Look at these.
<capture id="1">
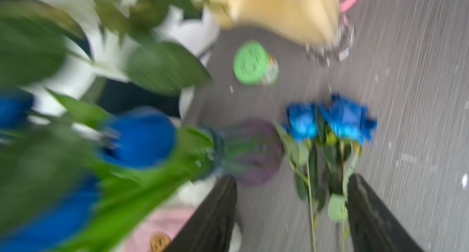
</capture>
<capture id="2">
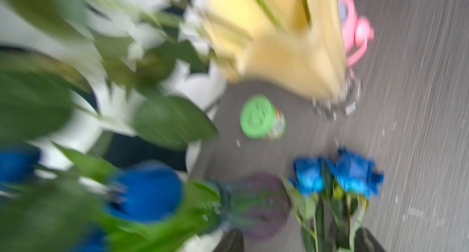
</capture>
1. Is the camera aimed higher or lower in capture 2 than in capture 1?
higher
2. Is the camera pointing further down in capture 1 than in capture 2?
yes
